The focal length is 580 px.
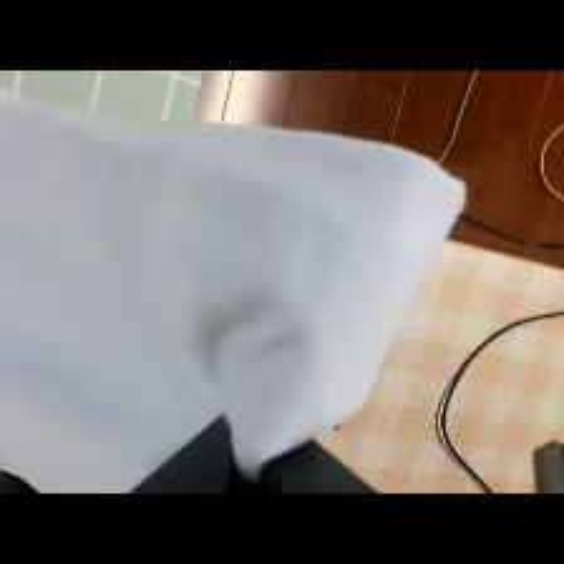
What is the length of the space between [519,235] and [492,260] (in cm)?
4.5

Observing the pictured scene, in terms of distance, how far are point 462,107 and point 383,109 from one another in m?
0.089

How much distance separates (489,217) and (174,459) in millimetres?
531

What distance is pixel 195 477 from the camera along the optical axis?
0.453 feet

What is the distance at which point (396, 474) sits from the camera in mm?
594

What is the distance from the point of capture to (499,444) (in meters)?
0.641

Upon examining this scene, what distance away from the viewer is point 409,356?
0.574m

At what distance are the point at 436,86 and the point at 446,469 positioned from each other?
0.389 meters

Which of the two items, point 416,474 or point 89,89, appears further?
point 416,474

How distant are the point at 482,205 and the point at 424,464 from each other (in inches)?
10.75

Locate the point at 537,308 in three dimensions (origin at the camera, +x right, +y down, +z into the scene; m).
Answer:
(0.318, -0.007, 0.628)

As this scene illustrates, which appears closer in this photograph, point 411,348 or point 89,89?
point 89,89

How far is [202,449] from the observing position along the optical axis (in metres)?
0.155

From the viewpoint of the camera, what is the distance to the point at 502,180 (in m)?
0.586

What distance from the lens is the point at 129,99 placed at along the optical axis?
1.440 ft

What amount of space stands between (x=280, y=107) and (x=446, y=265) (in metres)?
0.229

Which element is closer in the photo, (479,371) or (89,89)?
(89,89)

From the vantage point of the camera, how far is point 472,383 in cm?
61.1

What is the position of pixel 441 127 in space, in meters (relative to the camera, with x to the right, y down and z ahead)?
(0.187, -0.178, 0.550)

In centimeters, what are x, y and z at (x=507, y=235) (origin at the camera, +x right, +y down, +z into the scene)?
(27.2, -8.2, 59.9)

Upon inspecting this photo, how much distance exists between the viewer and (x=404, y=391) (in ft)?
1.902
